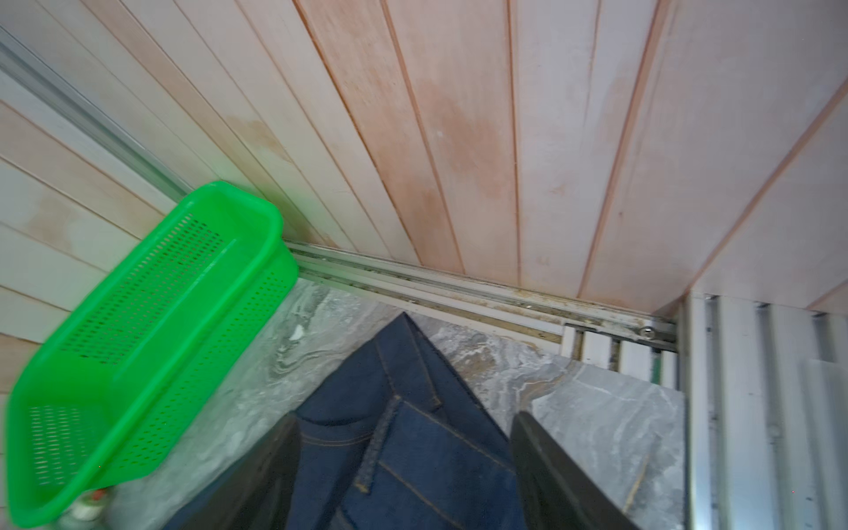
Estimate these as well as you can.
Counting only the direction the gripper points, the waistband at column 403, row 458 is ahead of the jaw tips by 4.2in.
